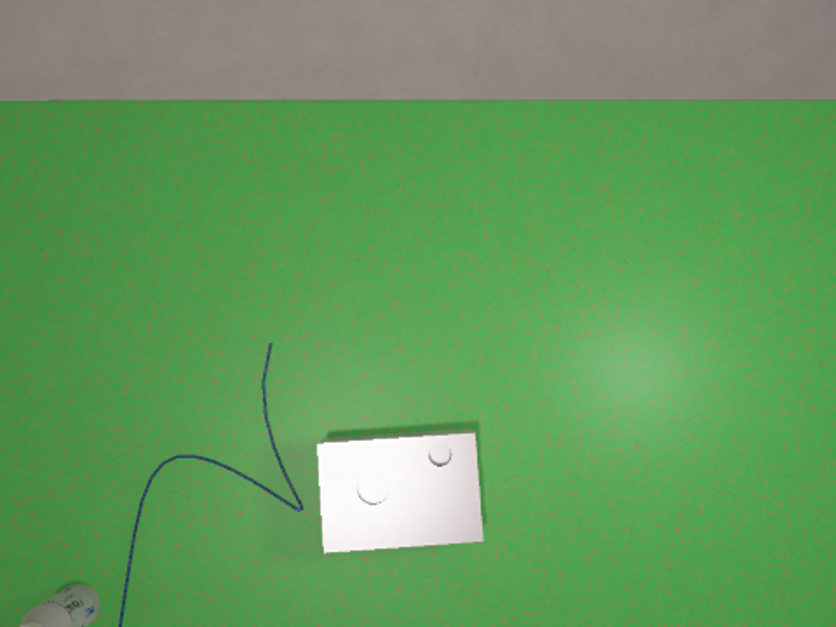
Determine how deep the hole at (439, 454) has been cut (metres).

approx. 0.02 m

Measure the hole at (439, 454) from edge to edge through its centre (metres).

approx. 0.02 m

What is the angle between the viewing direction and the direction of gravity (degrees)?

approx. 5°

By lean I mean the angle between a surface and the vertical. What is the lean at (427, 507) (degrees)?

approx. 90°

